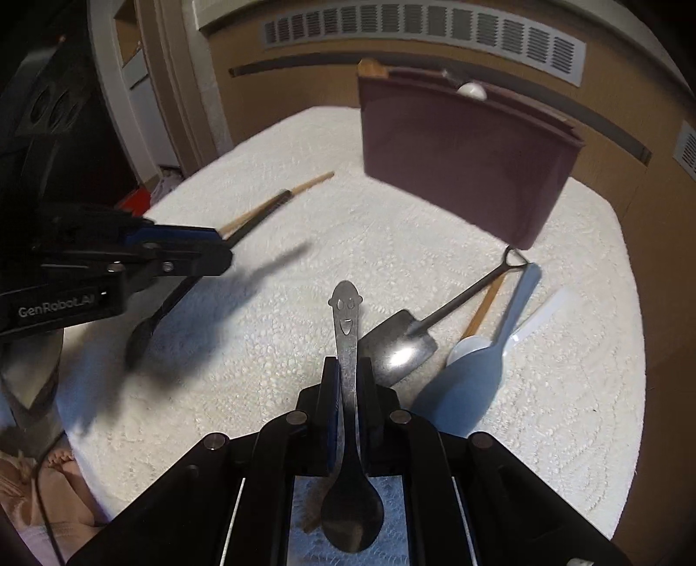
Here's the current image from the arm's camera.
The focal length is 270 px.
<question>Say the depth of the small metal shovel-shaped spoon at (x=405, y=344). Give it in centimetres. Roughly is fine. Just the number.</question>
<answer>14</answer>
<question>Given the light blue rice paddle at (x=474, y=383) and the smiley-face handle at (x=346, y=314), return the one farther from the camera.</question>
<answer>smiley-face handle</answer>
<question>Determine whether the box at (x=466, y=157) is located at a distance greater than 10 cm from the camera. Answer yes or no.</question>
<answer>Yes.</answer>
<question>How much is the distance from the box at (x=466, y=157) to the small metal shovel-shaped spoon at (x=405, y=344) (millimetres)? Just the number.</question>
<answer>141</answer>
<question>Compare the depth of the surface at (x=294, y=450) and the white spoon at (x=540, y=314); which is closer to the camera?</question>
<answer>surface at (x=294, y=450)</answer>
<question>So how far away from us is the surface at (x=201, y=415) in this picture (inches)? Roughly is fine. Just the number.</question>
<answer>5</answer>
